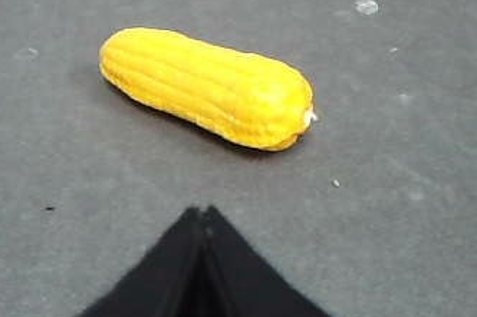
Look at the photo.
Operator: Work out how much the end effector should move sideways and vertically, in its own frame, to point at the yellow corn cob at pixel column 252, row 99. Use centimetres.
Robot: 2.3cm to the right, 3.6cm down.
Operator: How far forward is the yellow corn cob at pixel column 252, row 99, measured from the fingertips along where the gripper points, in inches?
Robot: 7.0in.
